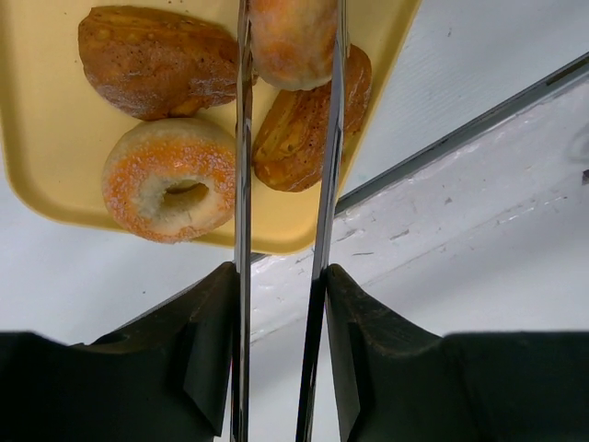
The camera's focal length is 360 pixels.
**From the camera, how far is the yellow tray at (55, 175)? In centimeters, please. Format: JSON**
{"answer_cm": 24.3}

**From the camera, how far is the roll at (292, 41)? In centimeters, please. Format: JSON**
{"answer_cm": 14.3}

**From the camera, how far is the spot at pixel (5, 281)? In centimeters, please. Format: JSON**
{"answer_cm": 29.1}

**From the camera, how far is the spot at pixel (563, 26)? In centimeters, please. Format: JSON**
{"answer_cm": 23.3}

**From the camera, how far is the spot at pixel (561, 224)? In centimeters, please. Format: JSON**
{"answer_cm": 35.4}

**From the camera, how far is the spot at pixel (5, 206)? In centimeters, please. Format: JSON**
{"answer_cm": 25.2}

